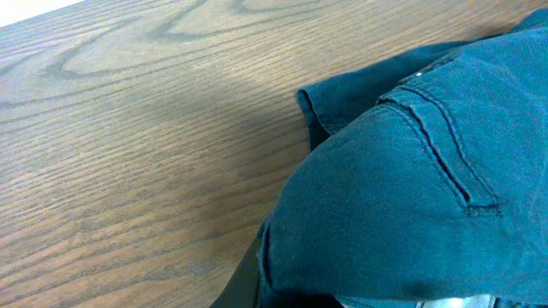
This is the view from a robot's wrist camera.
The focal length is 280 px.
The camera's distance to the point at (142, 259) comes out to 7.9 in.
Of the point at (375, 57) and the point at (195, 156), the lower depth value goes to the point at (195, 156).
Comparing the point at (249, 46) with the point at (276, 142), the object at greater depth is the point at (249, 46).
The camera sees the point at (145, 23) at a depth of 12.1 in.
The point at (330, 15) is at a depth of 11.8 in.
